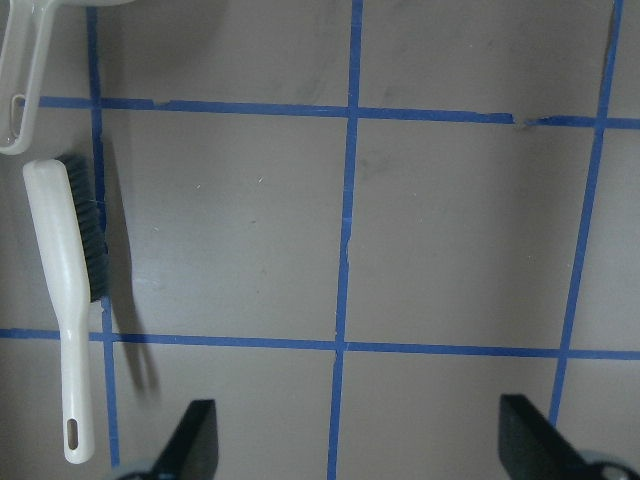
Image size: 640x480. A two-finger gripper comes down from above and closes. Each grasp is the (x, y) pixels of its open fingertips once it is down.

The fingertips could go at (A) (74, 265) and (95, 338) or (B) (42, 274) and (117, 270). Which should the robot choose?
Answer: B

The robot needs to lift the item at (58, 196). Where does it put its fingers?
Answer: [[48, 310], [122, 295]]

